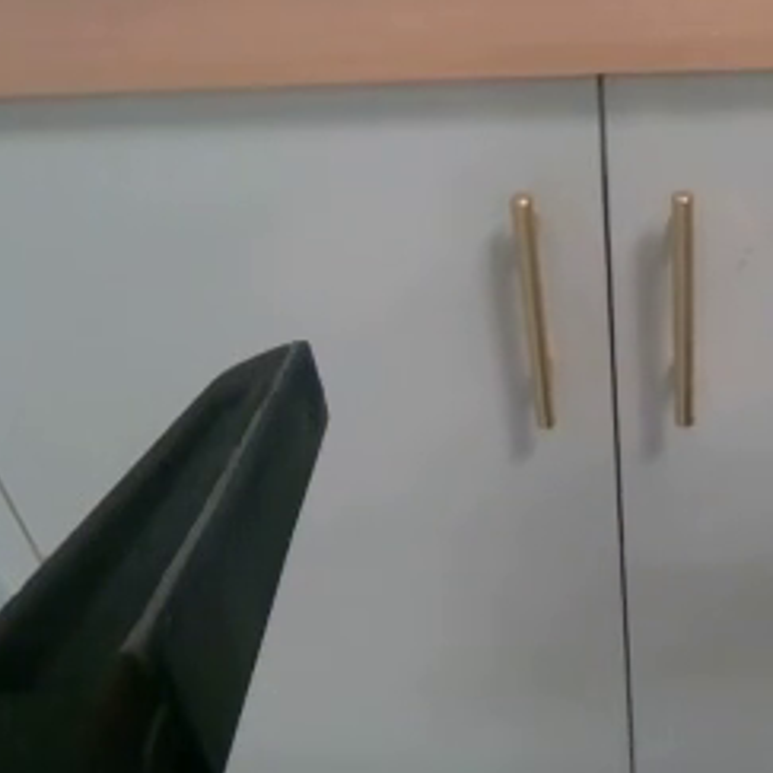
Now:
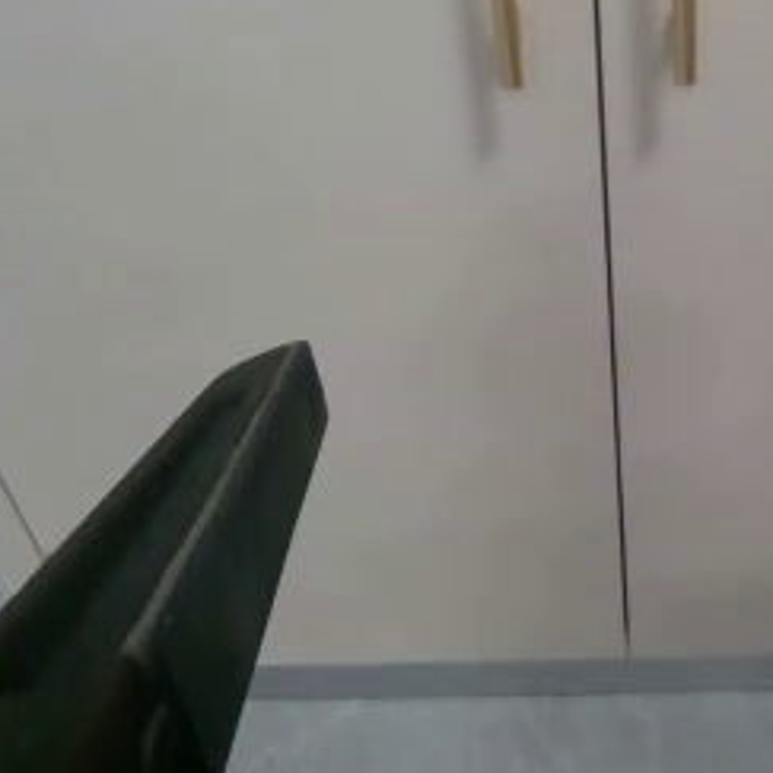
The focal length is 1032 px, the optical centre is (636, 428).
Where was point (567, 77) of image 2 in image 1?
[588, 404]
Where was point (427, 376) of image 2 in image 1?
[468, 607]
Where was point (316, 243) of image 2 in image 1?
[379, 516]
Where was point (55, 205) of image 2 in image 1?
hidden
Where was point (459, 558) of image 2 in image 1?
[492, 734]
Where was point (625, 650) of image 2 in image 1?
out of view
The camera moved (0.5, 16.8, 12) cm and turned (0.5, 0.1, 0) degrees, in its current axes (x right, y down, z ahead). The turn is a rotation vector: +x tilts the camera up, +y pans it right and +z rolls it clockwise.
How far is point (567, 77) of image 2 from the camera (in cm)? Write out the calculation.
Same point in image 1: (588, 404)
Lens distortion: small
Without the rotation = (588, 404) rotated by (-0.5, -0.1, 0) degrees = (586, 413)
Shift in y = 413 − 77 = 336 px
Pixels from centre = 413 − 428 = -15 px
Depth = (focal length × move down − pixels from centre × move ahead) ÷ shift = (1032 × 16.8 − (-15) × 12) ÷ 336 = (17337.6 − (-180)) ÷ 336 = 17517.6 ÷ 336 = 52.1 cm
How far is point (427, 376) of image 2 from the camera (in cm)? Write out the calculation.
Same point in image 1: (468, 607)
Lens distortion: small
Without the rotation = (468, 607) rotated by (-0.5, -0.1, 0) degrees = (466, 616)
Shift in y = 616 − 376 = 240 px
Pixels from centre = 616 − 428 = 188 px
Depth = (focal length × move down − pixels from centre × move ahead) ÷ shift = (1032 × 16.8 − 188 × 12) ÷ 240 = (17337.6 − 2256) ÷ 240 = 15081.6 ÷ 240 = 62.8 cm
